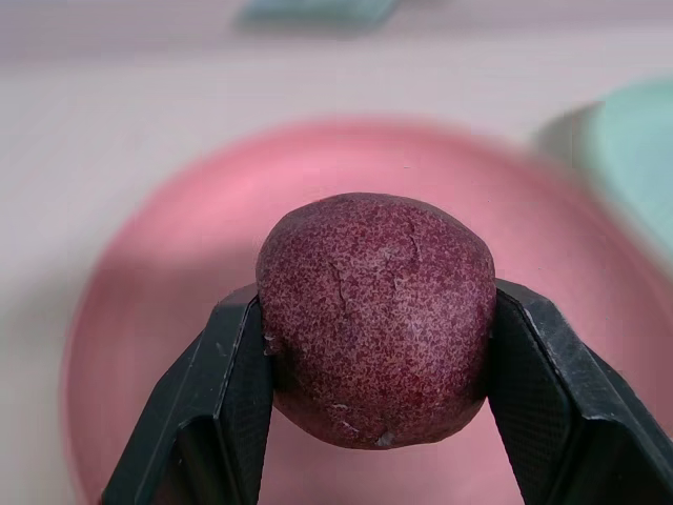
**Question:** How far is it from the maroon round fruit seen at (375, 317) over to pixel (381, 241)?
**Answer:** 1.6 cm

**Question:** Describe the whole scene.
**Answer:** A black two-fingered gripper holds a round, speckled maroon item over a pink plate on a pale surface. Part of a mint-green round object shows at the right, and a blurry teal object is cut off at the top edge.

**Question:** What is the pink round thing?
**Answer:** A plate or shallow dish

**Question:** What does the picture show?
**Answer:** A gripper is holding a round maroon item, which looks like a fruit or vegetable, above a pink plate.

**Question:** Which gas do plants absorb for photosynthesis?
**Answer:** Carbon dioxide

